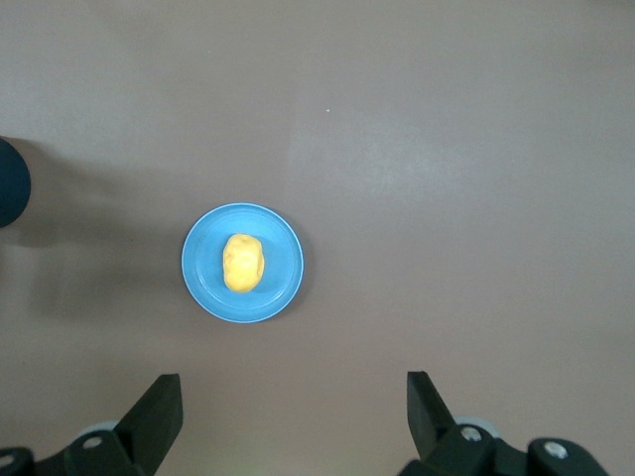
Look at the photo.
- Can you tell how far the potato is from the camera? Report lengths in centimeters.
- It's about 59.0 centimeters away.
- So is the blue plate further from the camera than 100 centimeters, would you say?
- no
